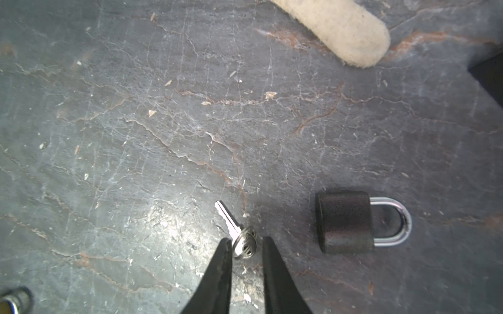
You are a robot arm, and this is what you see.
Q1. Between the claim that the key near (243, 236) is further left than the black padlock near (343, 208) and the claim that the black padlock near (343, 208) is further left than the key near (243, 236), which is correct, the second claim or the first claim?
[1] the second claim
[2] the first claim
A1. 2

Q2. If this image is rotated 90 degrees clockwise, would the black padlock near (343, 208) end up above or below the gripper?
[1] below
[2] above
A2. 1

